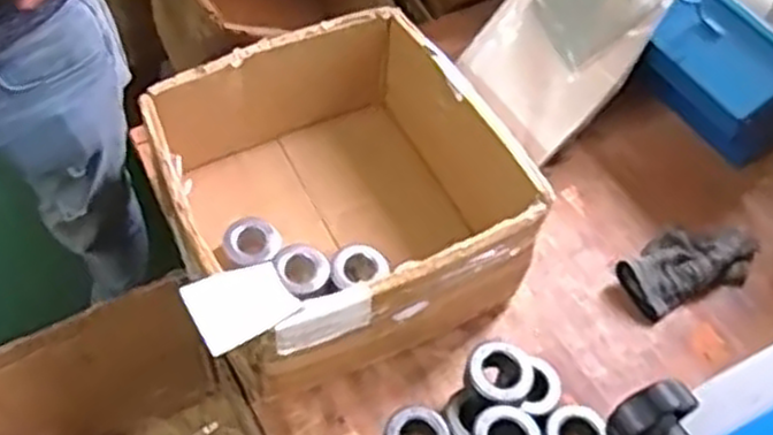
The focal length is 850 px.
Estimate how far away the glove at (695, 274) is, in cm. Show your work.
Edges: (626, 292), (755, 238)
Actual size ~ 15.3 cm
Size in pixels = sqrt((755 - 626)**2 + (292 - 238)**2) = 140 px
Distance from the camera = focal length * actual size / size in pixels = 850 * 15.3 / 140 = 92.9 cm
